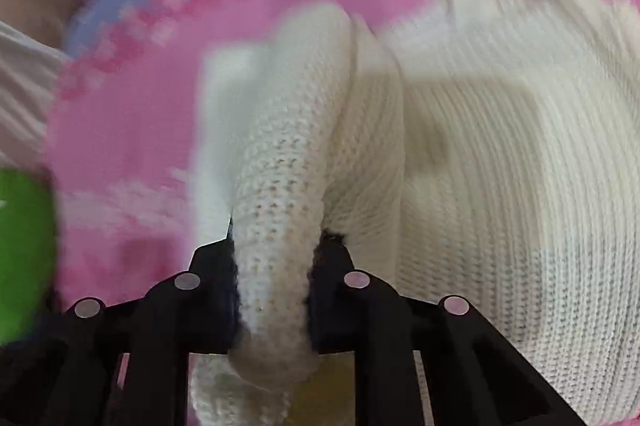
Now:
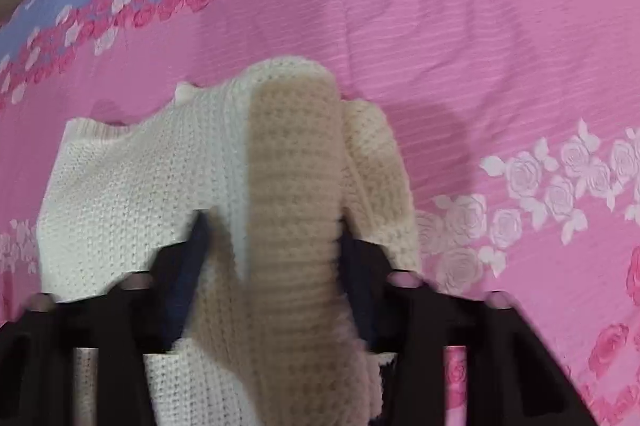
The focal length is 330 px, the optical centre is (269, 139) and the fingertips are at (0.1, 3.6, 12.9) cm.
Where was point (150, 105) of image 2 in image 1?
[401, 11]
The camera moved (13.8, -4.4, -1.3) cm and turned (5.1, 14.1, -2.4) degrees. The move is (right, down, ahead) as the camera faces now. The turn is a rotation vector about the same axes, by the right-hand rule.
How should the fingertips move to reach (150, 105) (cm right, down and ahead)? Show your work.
In image 1: (401, 11)
Lens distortion: too large to triangulate
Estimated depth ≈ 24.9 cm
Right of the camera ≈ -9.5 cm
Down from the camera ≈ -2.7 cm
Offset = (right, down, depth) - fingertips = (-9.5, -2.7, 24.9) - (0.1, 3.6, 12.9) = (-9.6, -6.3, 12.0) cm
Between the fingers? no
